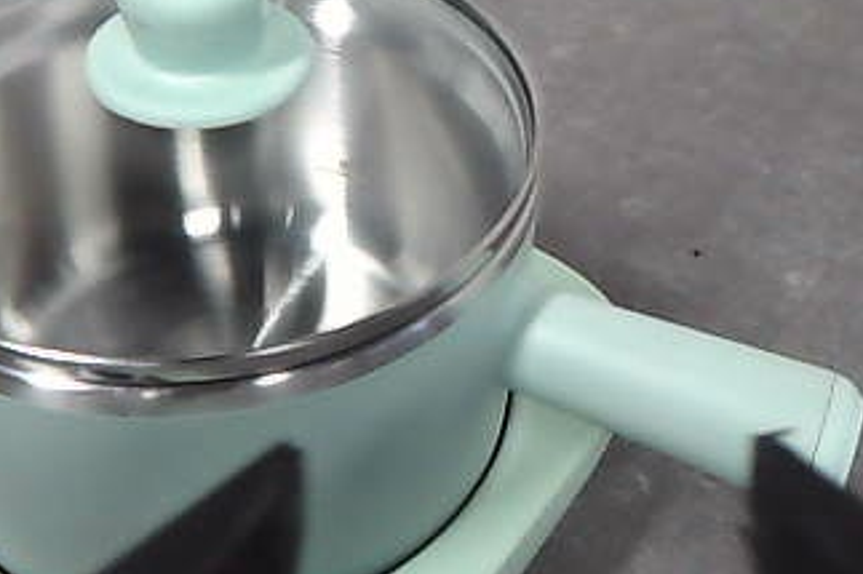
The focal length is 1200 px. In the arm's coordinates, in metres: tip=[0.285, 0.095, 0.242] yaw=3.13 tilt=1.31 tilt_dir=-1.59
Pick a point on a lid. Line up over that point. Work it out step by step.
Lid: at (265, 196)
Where the gripper would land: below the image
Offset right in the image ~ -0.053 m
Offset up in the image ~ 0.127 m
Image right, in the arm's axes = (cos(yaw), sin(yaw)) = (cos(3.13), sin(3.13)) = (-1.000, 0.012)
Image up, in the arm's axes = (-sin(yaw), cos(yaw)) = (-0.012, -1.000)
Move = offset right * image right + offset up * image up = -0.053 * (-1.000, 0.012) + 0.127 * (-0.012, -1.000) = (0.051, -0.128) m
Goal = tip + move = (0.285, 0.095) + (0.051, -0.128) = (0.336, -0.033) m
Length of the move = sqrt(0.051**2 + (-0.128)**2) = 0.138 m
Lined up already (within 0.02 m)? 0.138 >= 0.02, so no
